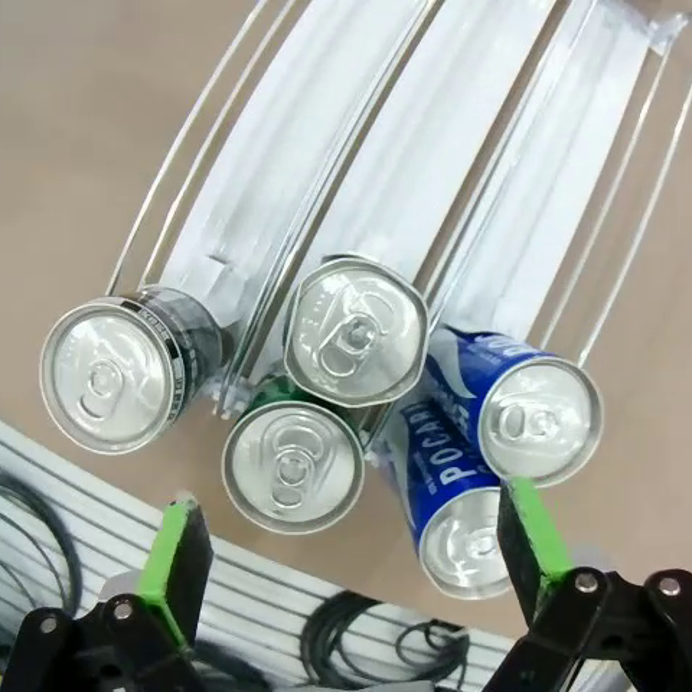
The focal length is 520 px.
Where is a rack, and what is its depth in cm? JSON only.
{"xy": [561, 85], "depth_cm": 30.2}
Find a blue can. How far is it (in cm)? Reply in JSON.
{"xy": [446, 483], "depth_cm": 20.0}
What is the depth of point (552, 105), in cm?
30.4
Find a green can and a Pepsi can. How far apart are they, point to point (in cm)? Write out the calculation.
Green can: pixel (293, 464), depth ~ 18.0 cm
Pepsi can: pixel (526, 407), depth ~ 18.7 cm
Gap in the image plane ~ 8.6 cm
Depth gap = 18.7 - 18.0 = 0.7 cm
Total distance = sqrt(gap in the image plane**2 + depth gap**2) = sqrt(8.6**2 + 0.7**2) = 8.6 cm
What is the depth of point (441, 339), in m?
0.29
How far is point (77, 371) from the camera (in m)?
0.16
